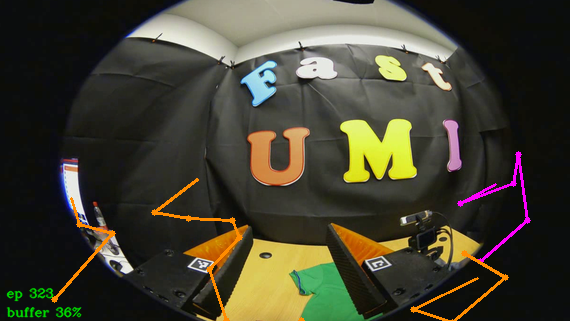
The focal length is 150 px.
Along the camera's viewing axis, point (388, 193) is 50.1cm out.
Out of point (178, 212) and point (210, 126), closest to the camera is point (178, 212).
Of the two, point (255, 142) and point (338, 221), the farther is point (255, 142).
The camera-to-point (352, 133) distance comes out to 59.2cm.
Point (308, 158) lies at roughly 64.7cm from the camera.
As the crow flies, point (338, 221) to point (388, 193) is 24.9cm.
